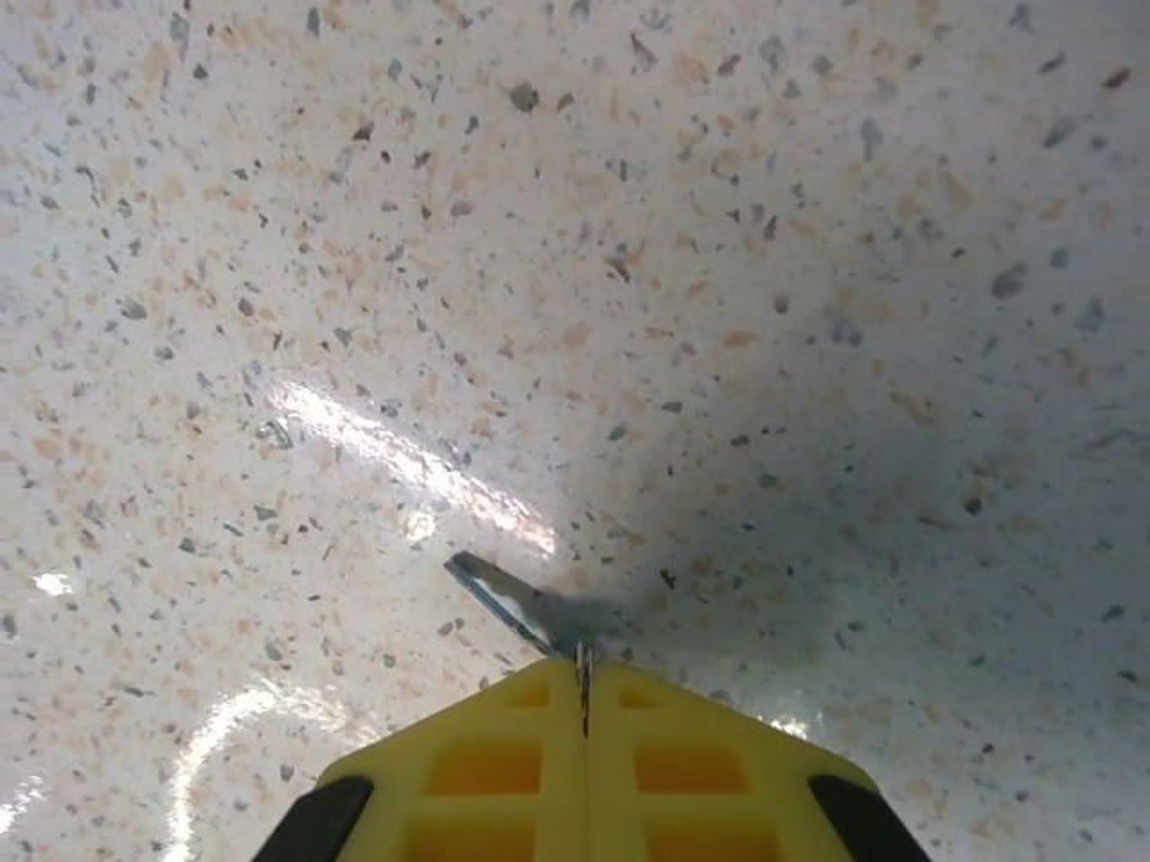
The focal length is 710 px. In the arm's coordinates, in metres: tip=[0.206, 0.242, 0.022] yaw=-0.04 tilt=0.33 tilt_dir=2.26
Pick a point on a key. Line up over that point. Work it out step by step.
Key: pixel (498, 606)
Where the gripper would land: (607, 649)
Error right in the picture ≈ -0.016 m
Error up in the picture ≈ 0.005 m
Picture right, in the arm's axes = (cos(yaw), sin(yaw)) = (cos(-0.04), sin(-0.04)) = (0.999, -0.040)
Picture up, in the arm's axes = (-sin(yaw), cos(yaw)) = (0.040, 0.999)
Move = error right × picture right + error up × picture up = -0.016 × (0.999, -0.040) + 0.005 × (0.040, 0.999) = (-0.016, 0.006) m
Goal = tip + move = (0.206, 0.242) + (-0.016, 0.006) = (0.190, 0.248) m
Length of the move = √((-0.016)² + 0.006²) = 0.017 m
Lined up to begin with (within 0.02 m)? 0.017 < 0.02, so yes
